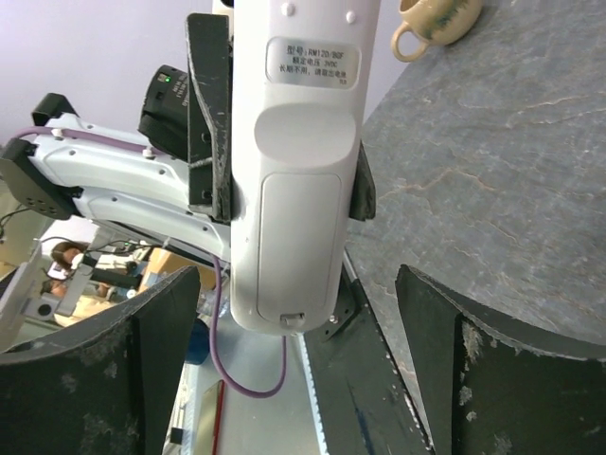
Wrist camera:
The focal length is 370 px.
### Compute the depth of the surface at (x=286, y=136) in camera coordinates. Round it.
Looks like 12 centimeters.

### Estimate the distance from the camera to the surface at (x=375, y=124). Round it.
Roughly 63 centimeters.

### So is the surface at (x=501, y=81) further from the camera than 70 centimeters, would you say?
no

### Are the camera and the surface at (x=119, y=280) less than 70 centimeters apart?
no

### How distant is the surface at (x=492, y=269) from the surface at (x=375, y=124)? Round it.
Estimated: 38 centimeters.

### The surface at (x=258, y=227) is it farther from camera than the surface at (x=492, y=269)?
no

